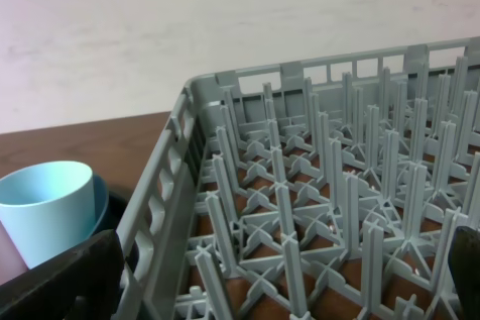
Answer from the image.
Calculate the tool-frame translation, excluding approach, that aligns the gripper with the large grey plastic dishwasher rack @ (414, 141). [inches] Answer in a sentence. To center the large grey plastic dishwasher rack @ (414, 141) on the tool axis, the gripper moves 5.8in right and 3.4in down.
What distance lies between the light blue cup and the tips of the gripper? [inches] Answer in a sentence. The light blue cup lies roughly 10.5in from the fingertips.
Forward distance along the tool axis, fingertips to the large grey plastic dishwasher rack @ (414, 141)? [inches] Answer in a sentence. Along the gripper's pointing direction, the large grey plastic dishwasher rack lies ahead of the fingertips by 10.4in.
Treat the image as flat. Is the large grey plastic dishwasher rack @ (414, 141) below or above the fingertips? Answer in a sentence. The large grey plastic dishwasher rack @ (414, 141) appears above the fingertips in the image.
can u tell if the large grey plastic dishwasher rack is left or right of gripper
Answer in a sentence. Relative to my fingers, the large grey plastic dishwasher rack is on my right.
